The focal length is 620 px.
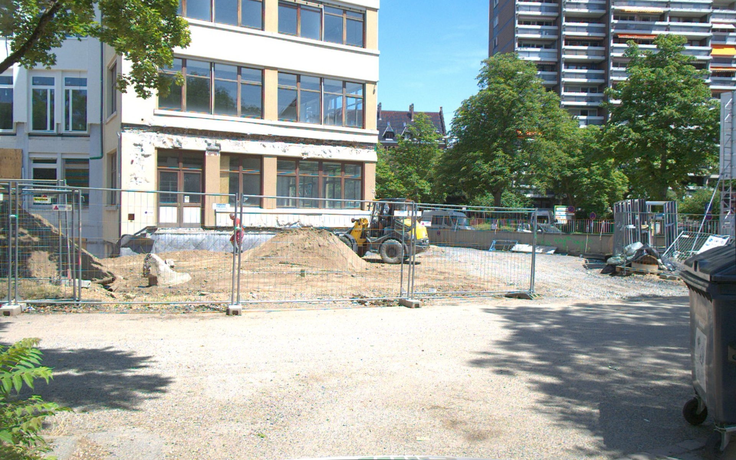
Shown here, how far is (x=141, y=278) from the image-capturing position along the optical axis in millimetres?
15779

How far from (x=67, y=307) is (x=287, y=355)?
5.01 m

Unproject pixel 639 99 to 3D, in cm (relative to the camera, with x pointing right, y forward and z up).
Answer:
(1522, 3555, 697)

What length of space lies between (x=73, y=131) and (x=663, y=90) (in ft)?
103

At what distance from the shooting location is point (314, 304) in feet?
39.9

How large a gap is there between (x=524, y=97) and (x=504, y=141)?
3150mm

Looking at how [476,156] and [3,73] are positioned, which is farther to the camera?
[476,156]

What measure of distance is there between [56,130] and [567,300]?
1142 inches

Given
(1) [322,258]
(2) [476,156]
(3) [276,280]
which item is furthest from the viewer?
(2) [476,156]

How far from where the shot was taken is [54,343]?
8014 mm

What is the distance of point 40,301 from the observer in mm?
10410

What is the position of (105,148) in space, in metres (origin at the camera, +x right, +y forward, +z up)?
(-13.99, 32.23, 3.83)

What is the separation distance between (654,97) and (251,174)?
71.1ft

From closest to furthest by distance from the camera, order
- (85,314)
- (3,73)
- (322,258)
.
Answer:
(85,314), (3,73), (322,258)

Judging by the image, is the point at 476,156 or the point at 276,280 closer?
the point at 276,280

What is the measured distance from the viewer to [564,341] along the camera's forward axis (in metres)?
8.79

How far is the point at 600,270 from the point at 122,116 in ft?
68.9

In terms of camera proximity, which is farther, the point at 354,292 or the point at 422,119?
the point at 422,119

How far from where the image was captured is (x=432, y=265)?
2410 centimetres

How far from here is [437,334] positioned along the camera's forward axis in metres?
9.32

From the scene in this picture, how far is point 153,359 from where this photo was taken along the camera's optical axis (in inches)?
285

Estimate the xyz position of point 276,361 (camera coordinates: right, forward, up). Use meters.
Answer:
(-1.12, 7.13, -1.48)

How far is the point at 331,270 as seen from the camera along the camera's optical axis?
20.0 meters
